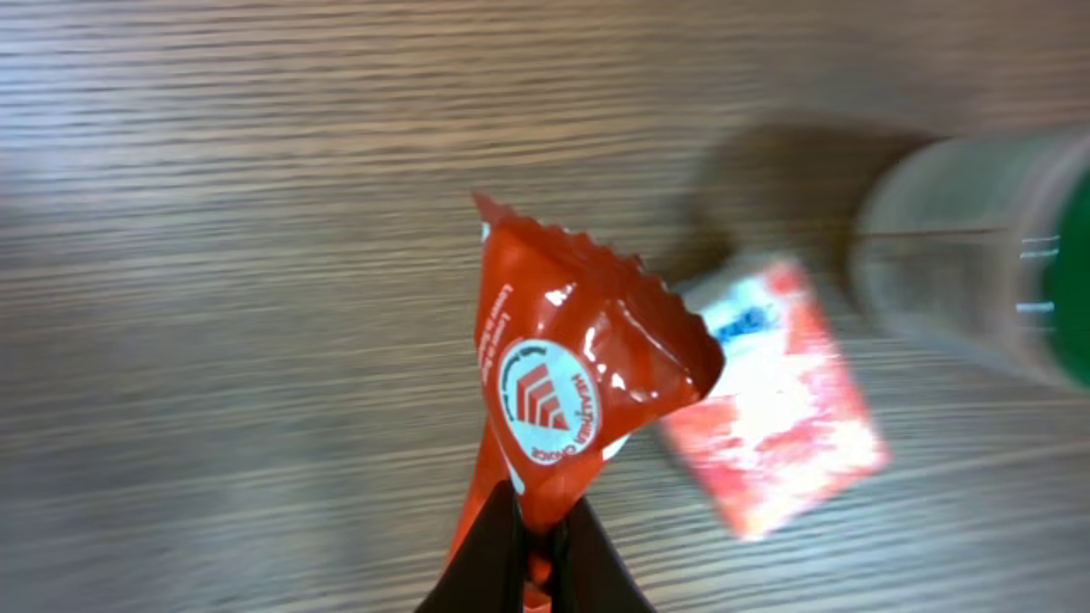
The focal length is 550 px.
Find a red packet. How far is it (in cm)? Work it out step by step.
Pixel: (777, 441)
Opposite edges: (700, 281), (808, 508)
Apparent span = √((808 − 700)² + (508 − 281)²) = 251 px
True span ≈ 7.6 cm
Depth = focal length × true span ÷ apparent span = 550 × 7.6 ÷ 251 = 16.7 cm
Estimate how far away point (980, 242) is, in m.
0.13
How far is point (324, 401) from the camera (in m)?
0.16
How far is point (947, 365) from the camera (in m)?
0.20
